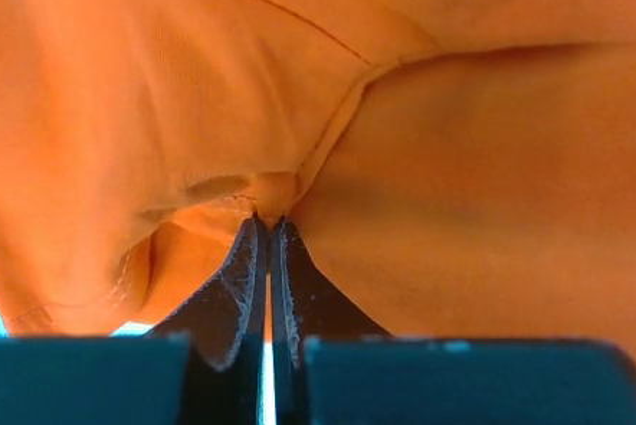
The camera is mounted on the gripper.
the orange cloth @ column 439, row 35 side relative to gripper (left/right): Right
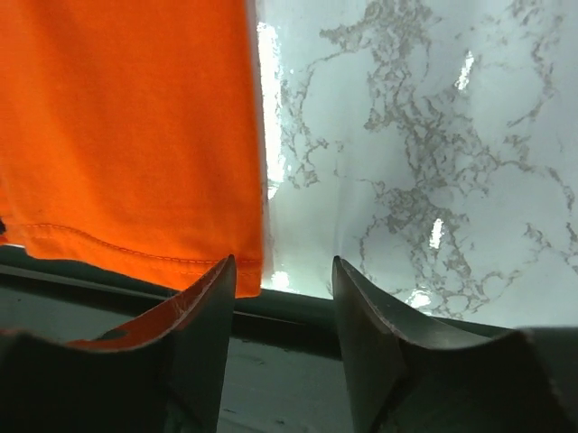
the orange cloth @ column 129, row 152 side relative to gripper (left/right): Left
